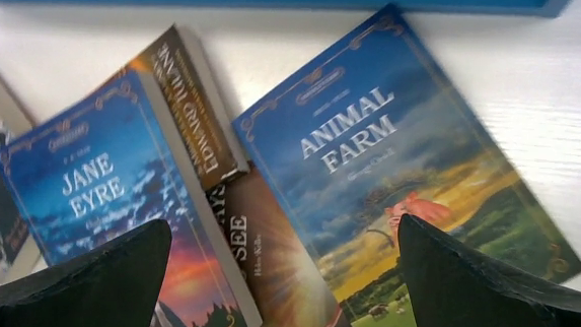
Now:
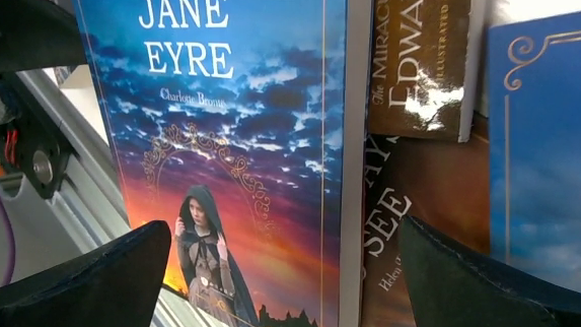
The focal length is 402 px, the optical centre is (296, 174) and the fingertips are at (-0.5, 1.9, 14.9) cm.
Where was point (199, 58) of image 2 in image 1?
[103, 193]
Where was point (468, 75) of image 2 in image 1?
[232, 143]
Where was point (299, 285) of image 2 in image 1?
[203, 287]
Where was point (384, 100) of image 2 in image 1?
[204, 171]
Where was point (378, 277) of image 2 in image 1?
[252, 270]
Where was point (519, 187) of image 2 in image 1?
[277, 177]
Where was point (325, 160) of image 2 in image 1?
[184, 204]
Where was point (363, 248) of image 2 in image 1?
[236, 258]
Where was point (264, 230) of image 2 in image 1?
[172, 267]
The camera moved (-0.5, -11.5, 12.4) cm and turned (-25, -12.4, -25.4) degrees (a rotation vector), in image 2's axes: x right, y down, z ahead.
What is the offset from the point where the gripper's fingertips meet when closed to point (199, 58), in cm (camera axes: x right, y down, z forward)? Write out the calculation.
Same point in image 1: (103, 193)
Lens distortion: small
Without the rotation = (103, 193) rotated by (25, 12.4, 25.4) degrees = (234, -53)
Shift in y = -53 - 58 = -111 px
Pixels from centre = -53 - 174 = -227 px
Depth = (focal length * move down - pixels from centre * move ahead) / shift = (402 * (-11.5) - (-227) * 12.4) / (-111) = (-4623 - (-2814.8)) / (-111) = -1808.2 / (-111) = 16.3 cm
Right of the camera = (x - centre x) * depth / focal length = (199 - 296) * 16.3 / 402 = -3.9 cm
Down from the camera = (y - centre y) * depth / focal length = (58 - 174) * 16.3 / 402 = -4.7 cm
From the fingertips = (right, down, depth) - fingertips = (-3.9, -4.7, 16.3) - (-0.5, 1.9, 14.9) = (-3.4, -6.6, 1.4) cm
Would the fingertips close on that exact spot? no
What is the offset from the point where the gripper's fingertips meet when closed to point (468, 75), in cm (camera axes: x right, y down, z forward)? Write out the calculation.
Same point in image 1: (232, 143)
Lens distortion: small
Without the rotation = (232, 143) rotated by (25, 12.4, 25.4) degrees = (380, -55)
Shift in y = -55 - 75 = -130 px
Pixels from centre = -55 - 174 = -229 px
Depth = (focal length * move down - pixels from centre * move ahead) / shift = (402 * (-11.5) - (-229) * 12.4) / (-130) = (-4623 - (-2839.6)) / (-130) = -1783.4 / (-130) = 13.7 cm
Right of the camera = (x - centre x) * depth / focal length = (468 - 296) * 13.7 / 402 = 5.9 cm
Down from the camera = (y - centre y) * depth / focal length = (75 - 174) * 13.7 / 402 = -3.4 cm
From the fingertips = (right, down, depth) - fingertips = (5.9, -3.4, 13.7) - (-0.5, 1.9, 14.9) = (6.4, -5.3, -1.2) cm
Would the fingertips close on that exact spot? no
